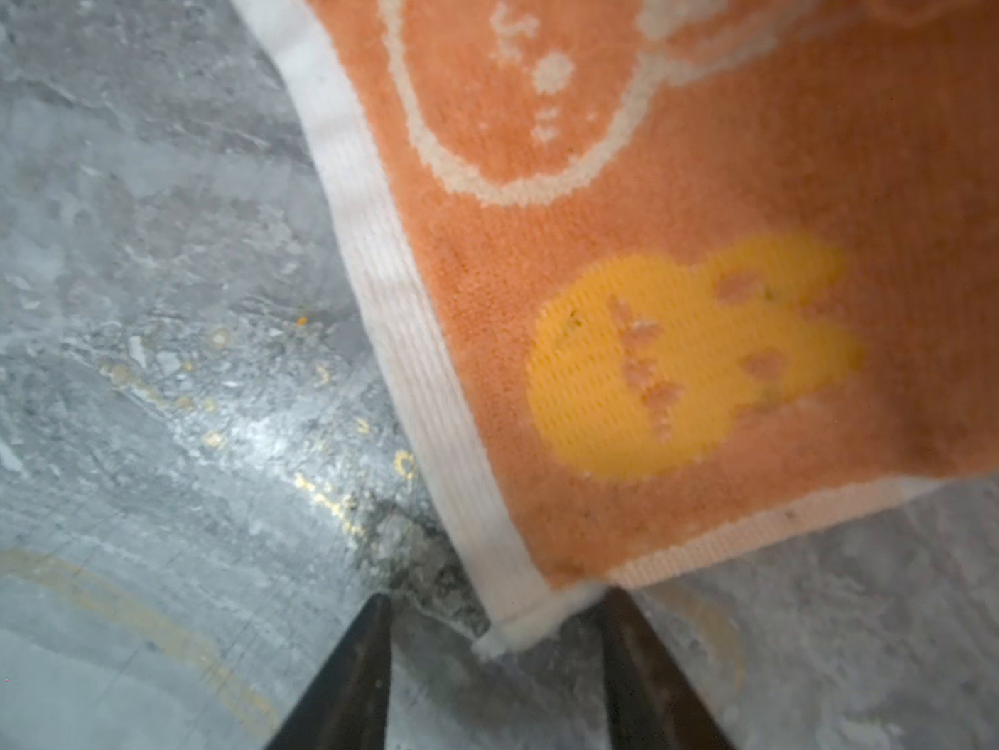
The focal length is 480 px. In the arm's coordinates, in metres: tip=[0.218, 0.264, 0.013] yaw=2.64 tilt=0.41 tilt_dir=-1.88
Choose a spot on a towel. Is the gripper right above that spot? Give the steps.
Towel: at (767, 202)
Spot straight below the gripper: (494, 613)
Gap right in the image ≈ 0.050 m
Gap up in the image ≈ 0.075 m
Image right, in the arm's axes = (cos(yaw), sin(yaw)) = (cos(2.64), sin(2.64)) = (-0.877, 0.481)
Image up, in the arm's axes = (-sin(yaw), cos(yaw)) = (-0.481, -0.877)
Move = gap right × image right + gap up × image up = 0.050 × (-0.877, 0.481) + 0.075 × (-0.481, -0.877) = (-0.080, -0.042) m
New position = tip + move = (0.218, 0.264) + (-0.080, -0.042) = (0.138, 0.222) m
Distance to move = √((-0.080)² + (-0.042)²) = 0.090 m
Lined up (within 0.02 m)? 0.090 ≥ 0.02, so no
